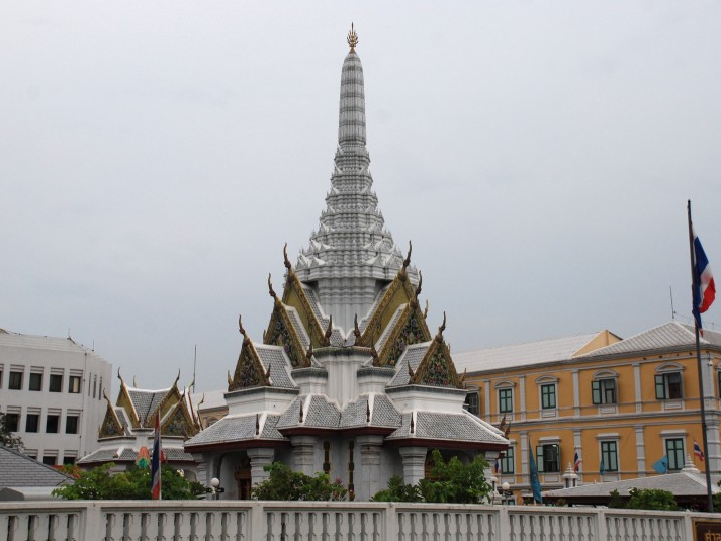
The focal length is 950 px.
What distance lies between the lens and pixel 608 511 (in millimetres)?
14674

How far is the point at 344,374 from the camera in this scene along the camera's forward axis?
106 feet

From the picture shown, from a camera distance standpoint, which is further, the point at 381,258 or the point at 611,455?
the point at 611,455

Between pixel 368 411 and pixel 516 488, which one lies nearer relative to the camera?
pixel 368 411

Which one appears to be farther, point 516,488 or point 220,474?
point 516,488

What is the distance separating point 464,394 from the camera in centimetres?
3293

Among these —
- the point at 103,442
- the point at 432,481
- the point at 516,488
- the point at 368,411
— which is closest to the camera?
the point at 432,481

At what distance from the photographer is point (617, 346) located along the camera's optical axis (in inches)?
2014

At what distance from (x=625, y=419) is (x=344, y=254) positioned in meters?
21.8

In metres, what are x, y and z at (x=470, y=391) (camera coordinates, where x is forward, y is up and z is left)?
(56.83, -7.27, -6.61)

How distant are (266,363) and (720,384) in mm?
25855

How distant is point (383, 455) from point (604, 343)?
27.4 meters

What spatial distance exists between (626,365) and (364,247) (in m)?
21.1

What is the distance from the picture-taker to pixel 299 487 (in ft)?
77.4

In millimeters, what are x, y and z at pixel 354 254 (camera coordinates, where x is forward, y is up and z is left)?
(35125, 599, 225)

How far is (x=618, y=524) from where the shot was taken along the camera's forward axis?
14837 millimetres

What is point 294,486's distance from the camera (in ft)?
78.0

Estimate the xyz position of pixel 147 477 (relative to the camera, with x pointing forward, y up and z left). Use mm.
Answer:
(27901, -6097, 6275)

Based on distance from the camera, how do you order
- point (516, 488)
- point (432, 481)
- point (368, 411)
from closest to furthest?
point (432, 481)
point (368, 411)
point (516, 488)

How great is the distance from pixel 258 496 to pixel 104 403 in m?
53.0

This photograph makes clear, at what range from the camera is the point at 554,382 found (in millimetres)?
52889

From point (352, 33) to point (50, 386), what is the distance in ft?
132

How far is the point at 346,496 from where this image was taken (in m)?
27.6
